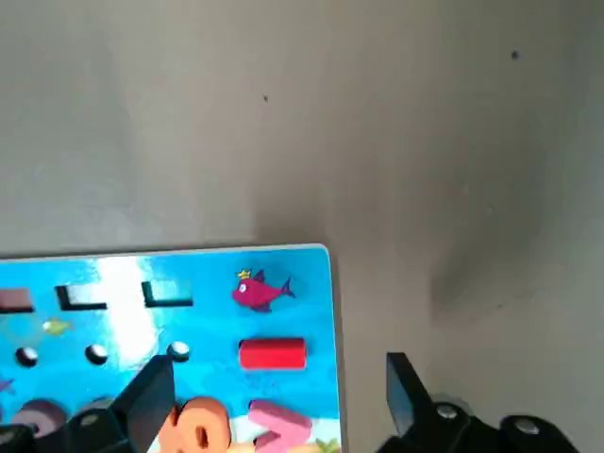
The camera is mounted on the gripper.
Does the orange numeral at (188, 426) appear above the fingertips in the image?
no
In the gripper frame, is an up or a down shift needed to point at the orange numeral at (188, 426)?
down
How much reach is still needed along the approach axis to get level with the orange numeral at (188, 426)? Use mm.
32 millimetres
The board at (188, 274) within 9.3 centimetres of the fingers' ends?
yes
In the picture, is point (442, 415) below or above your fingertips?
below
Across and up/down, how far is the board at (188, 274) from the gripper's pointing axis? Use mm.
48 millimetres left, 29 millimetres up
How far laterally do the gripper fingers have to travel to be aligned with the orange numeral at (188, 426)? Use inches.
2.1 inches left
